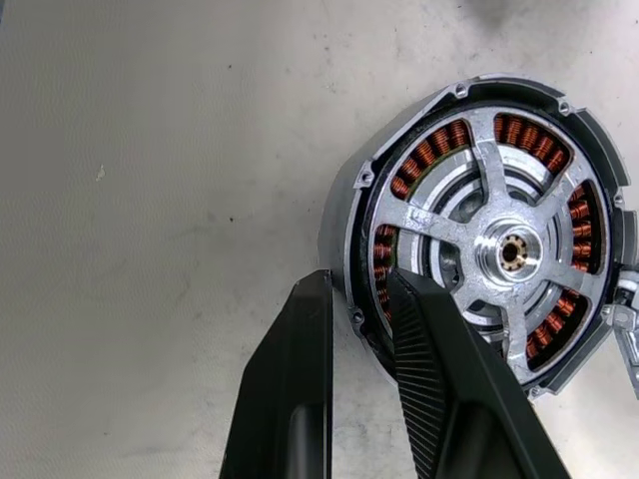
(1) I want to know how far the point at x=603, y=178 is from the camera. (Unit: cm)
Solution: 11.1 centimeters.
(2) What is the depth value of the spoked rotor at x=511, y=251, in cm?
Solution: Roughly 10.3 centimeters.
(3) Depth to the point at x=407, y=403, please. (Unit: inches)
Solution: The depth is 3.1 inches.
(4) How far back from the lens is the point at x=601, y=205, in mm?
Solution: I'd estimate 110 millimeters.
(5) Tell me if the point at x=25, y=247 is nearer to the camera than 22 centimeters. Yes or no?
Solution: yes
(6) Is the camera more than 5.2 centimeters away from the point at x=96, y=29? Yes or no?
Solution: yes
